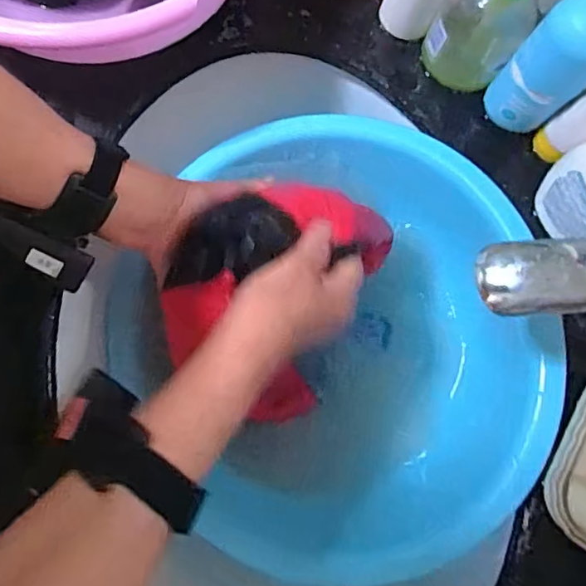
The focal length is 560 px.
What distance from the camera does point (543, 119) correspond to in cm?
42.9

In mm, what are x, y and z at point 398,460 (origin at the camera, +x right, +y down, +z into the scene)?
(79, 122, 476)

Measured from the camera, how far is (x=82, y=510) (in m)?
0.278

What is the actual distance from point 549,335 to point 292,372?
0.670ft

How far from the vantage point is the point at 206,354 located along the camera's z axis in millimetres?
314

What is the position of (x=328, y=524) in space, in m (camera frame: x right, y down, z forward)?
(0.022, 0.157, 0.442)

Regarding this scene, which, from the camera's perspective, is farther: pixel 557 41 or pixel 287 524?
pixel 287 524

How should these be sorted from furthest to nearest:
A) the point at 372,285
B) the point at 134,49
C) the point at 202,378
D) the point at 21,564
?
the point at 372,285 → the point at 134,49 → the point at 202,378 → the point at 21,564

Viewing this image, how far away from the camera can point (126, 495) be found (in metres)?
0.283

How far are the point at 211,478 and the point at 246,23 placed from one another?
38.1 cm

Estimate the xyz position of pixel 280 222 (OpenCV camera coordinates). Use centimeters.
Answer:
(-1.0, -5.3, 39.7)

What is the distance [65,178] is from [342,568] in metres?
0.317

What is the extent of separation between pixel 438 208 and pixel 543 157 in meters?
0.093

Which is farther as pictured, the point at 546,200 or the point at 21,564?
the point at 546,200

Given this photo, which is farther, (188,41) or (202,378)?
(188,41)

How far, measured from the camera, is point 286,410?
0.471 m

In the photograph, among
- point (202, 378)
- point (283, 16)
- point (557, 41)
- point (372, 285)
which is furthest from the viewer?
point (372, 285)

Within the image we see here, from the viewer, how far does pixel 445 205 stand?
49.2 cm

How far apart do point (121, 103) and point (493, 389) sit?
38.2 centimetres

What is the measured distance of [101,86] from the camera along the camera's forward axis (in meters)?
0.432

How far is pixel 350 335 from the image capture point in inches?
21.08

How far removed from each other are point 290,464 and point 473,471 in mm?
135

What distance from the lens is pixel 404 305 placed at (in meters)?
0.529
